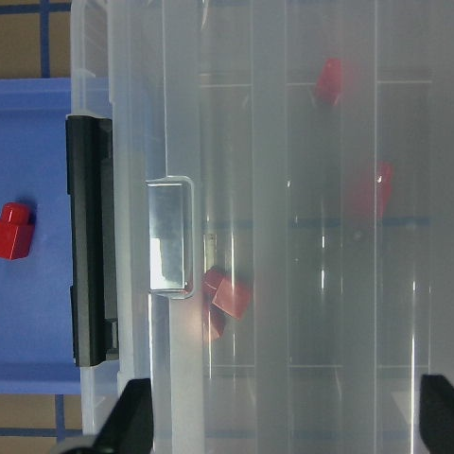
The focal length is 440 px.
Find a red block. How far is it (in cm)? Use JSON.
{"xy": [10, 232], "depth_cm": 45.3}
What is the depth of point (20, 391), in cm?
47.3
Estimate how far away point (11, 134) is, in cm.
47.2
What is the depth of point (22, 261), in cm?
47.9
